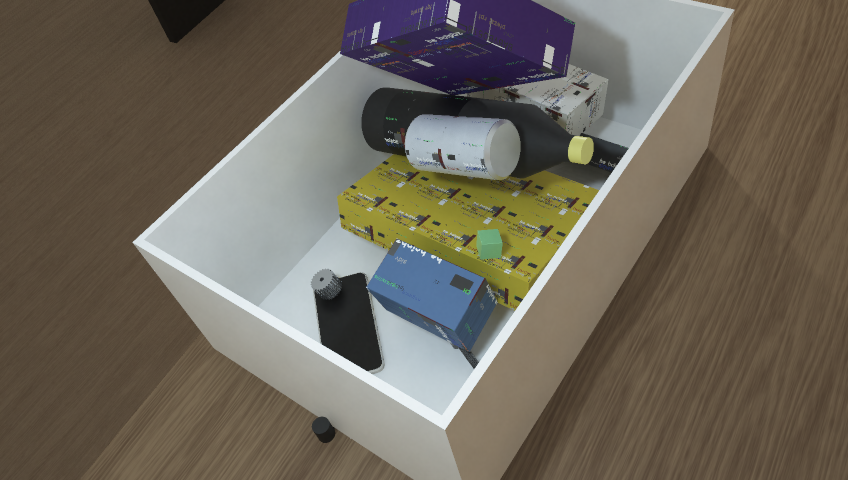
distance from the box located at (460, 41) to the spot at pixel (584, 145) = 18.9 centimeters
the box located at (460, 41) range from camera = 70.2 centimeters
the cap located at (323, 429) distance from viewpoint = 78.9 centimeters
